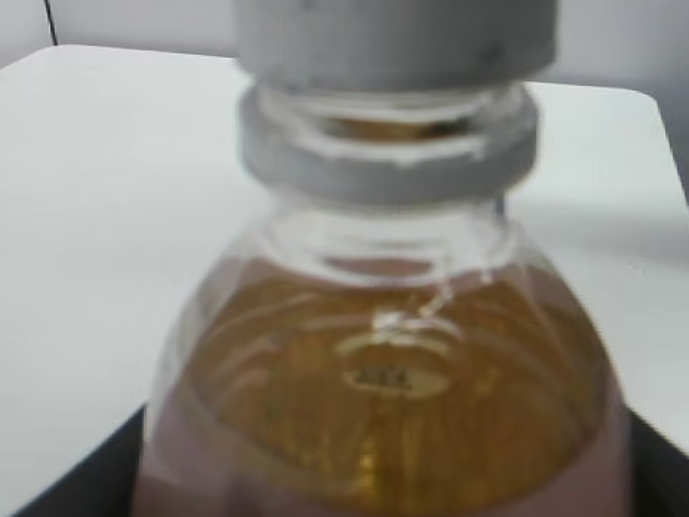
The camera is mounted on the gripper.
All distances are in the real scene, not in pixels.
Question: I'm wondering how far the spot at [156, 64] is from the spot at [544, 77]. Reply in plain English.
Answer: Just about 32.4 cm.

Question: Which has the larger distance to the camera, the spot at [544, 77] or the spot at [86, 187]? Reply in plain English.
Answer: That's the spot at [544, 77].

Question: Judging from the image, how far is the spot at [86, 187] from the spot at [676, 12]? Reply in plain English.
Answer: Best guess: 44.1 cm.

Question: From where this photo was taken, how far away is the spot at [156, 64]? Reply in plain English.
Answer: The depth is 61.7 cm.

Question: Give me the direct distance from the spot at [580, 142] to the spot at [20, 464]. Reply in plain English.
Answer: My estimate is 38.6 cm.

